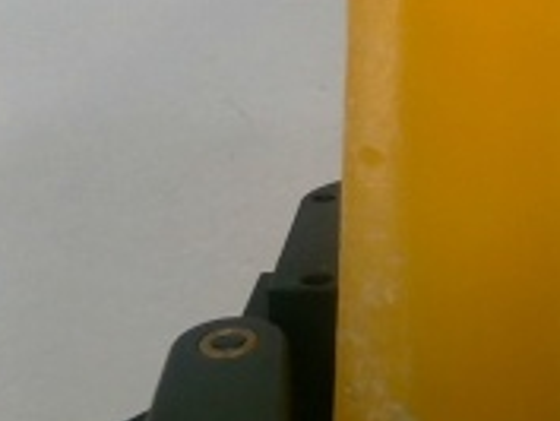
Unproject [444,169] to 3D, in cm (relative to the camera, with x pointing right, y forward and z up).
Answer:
(1.8, 7.3, 0.4)

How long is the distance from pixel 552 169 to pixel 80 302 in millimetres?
115

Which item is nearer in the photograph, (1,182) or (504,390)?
(504,390)

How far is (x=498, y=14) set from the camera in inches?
2.95

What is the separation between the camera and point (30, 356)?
0.156 meters

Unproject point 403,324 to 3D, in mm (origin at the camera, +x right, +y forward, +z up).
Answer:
(13, 71, -12)

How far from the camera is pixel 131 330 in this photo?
0.155 meters

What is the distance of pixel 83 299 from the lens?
15.9 cm

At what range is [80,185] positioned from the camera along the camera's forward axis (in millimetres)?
167

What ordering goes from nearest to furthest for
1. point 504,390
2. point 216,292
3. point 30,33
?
point 504,390
point 216,292
point 30,33

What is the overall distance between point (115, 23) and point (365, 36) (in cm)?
11.2

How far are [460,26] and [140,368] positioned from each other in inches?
4.18

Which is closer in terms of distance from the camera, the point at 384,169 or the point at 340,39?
the point at 384,169

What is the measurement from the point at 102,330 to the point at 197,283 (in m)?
0.022

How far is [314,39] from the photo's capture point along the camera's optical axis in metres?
0.173

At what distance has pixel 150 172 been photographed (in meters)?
0.166

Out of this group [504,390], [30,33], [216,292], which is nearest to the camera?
[504,390]

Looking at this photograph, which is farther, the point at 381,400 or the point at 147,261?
the point at 147,261

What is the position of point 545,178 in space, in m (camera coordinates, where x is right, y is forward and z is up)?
(0.028, 0.070, 0.004)

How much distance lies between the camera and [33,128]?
0.172 metres

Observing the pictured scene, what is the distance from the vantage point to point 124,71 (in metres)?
0.174
